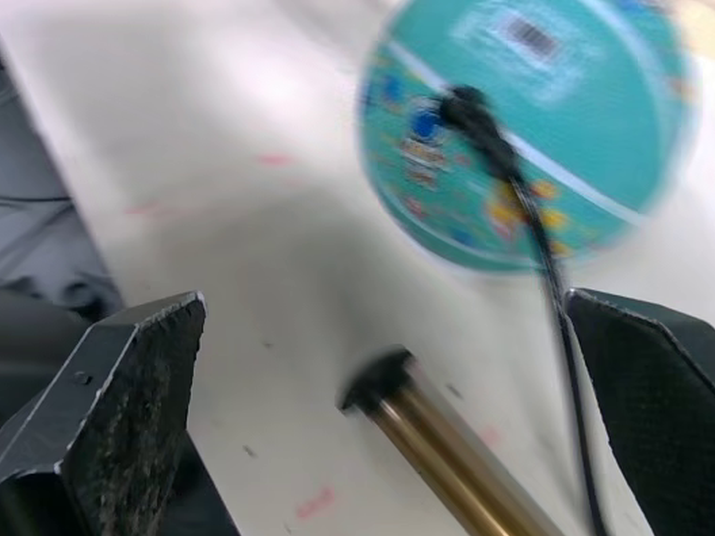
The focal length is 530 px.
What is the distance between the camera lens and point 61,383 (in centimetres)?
6.3

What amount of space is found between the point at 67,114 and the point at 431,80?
247 mm

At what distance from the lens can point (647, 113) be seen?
0.730 ft

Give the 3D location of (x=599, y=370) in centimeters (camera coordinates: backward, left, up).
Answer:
(-9.3, -4.2, -1.8)

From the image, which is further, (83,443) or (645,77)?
(645,77)

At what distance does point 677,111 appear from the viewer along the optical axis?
225mm

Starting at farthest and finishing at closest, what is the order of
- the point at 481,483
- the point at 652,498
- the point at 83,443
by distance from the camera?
the point at 481,483 → the point at 652,498 → the point at 83,443

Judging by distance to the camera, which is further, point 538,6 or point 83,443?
point 538,6

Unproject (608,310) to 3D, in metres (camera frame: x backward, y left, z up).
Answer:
(-0.088, -0.041, -0.007)

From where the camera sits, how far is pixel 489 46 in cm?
23.8

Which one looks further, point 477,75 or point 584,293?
point 477,75

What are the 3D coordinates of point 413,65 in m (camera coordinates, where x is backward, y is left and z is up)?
(-0.255, -0.027, 0.097)

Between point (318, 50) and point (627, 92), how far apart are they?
238mm

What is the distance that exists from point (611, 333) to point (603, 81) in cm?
17.3

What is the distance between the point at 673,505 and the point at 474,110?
0.192 meters

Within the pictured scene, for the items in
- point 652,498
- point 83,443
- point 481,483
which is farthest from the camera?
point 481,483

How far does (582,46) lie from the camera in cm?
22.5

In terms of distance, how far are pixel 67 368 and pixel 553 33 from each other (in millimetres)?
233

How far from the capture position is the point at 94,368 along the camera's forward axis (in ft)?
0.212

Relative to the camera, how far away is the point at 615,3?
0.223 meters

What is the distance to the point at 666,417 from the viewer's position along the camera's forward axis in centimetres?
7.3

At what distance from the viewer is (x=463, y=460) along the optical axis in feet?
0.737
